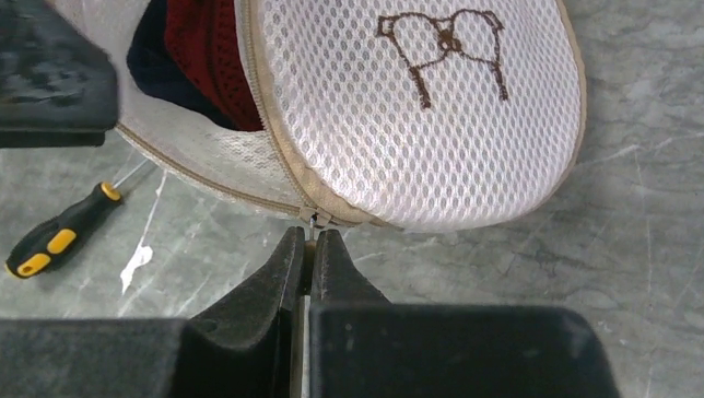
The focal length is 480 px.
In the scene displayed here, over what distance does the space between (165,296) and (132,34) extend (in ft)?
0.570

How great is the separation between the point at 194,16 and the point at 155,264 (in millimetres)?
173

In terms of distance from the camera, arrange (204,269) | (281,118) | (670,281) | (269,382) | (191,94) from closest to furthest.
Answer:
1. (269,382)
2. (281,118)
3. (191,94)
4. (670,281)
5. (204,269)

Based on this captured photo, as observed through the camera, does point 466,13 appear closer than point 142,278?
Yes

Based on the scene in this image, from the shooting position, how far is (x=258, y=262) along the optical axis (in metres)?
0.274

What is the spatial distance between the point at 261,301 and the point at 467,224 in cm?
10.6

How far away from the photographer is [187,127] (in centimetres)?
16.5

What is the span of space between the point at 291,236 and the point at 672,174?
0.192 m

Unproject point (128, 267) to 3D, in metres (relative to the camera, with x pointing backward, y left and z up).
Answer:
(-0.299, 0.143, -0.044)

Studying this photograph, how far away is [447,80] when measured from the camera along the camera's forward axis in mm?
172

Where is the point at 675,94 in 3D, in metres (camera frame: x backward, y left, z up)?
(-0.230, -0.155, 0.050)

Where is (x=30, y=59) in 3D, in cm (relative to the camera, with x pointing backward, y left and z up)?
(-7.6, 5.4, 2.3)

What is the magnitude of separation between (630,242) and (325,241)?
0.168m

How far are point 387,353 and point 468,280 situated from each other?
0.718ft

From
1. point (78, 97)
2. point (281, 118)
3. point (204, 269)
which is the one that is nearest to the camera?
point (78, 97)

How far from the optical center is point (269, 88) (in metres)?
0.145

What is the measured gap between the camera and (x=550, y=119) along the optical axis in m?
0.197

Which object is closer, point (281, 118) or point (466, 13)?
point (281, 118)

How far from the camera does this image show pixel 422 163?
0.163 m

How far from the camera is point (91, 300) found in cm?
30.2

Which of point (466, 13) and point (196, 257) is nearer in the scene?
point (466, 13)

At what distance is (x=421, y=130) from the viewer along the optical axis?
0.165m

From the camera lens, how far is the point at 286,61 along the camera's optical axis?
148mm
